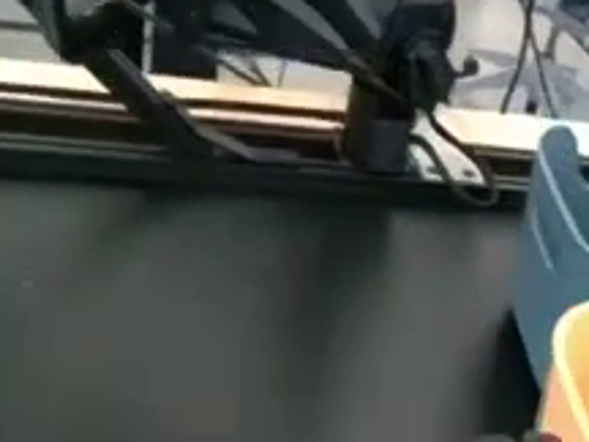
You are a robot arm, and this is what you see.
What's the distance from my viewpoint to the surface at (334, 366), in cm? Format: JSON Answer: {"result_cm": 51.9}
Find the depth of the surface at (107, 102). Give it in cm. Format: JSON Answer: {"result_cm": 71.9}
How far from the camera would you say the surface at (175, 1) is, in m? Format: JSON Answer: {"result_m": 0.400}
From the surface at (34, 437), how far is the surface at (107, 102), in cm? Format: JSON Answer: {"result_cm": 33.3}
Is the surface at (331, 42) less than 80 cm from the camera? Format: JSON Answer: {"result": true}
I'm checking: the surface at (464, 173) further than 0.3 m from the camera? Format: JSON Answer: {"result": true}
